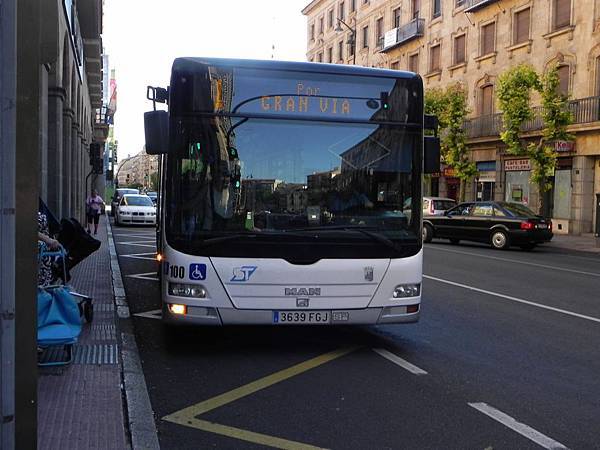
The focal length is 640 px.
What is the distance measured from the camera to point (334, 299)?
20.2ft

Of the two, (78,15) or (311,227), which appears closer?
(311,227)

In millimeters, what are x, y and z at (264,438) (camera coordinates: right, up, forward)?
(-235, -1414, 4270)

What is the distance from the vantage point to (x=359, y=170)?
631 centimetres

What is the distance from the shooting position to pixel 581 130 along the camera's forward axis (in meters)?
27.5

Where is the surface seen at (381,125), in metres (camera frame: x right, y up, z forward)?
(0.81, 0.98, 6.37)

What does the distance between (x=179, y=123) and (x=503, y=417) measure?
372cm

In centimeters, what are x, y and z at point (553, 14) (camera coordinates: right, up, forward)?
(1182, 982, 3006)

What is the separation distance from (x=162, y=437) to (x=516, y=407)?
269 centimetres

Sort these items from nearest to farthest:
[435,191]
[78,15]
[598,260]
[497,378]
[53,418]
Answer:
[53,418]
[497,378]
[598,260]
[78,15]
[435,191]

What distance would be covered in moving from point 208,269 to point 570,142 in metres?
25.5

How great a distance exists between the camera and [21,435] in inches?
120

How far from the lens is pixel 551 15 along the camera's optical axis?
30.1 metres

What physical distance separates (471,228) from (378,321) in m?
16.0

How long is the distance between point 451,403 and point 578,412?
0.95 metres

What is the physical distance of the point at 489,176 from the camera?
34250mm

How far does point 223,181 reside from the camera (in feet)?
19.7

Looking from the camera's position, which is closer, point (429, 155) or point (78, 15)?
point (429, 155)

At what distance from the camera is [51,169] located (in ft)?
46.9

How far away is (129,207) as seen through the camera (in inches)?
1113

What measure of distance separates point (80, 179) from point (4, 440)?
24222 millimetres

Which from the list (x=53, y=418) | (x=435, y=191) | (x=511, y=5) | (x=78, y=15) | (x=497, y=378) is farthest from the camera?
(x=435, y=191)

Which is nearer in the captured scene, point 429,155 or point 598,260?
point 429,155
